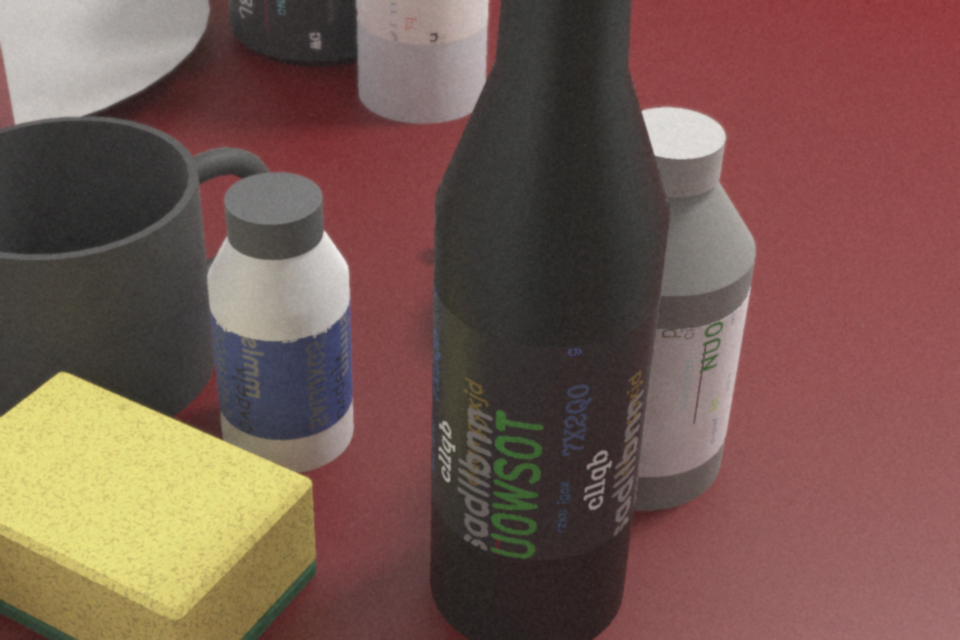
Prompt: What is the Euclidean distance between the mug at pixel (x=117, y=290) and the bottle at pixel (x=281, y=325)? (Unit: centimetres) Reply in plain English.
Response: 5.7 centimeters

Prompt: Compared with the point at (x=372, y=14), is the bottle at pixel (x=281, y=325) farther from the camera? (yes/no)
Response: No.

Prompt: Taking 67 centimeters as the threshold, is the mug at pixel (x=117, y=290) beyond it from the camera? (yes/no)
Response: No.

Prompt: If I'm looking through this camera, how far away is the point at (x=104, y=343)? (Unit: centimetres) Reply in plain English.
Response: Close to 48.8 centimeters.

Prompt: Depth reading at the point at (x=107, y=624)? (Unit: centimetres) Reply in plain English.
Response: Estimated at 41.8 centimeters.

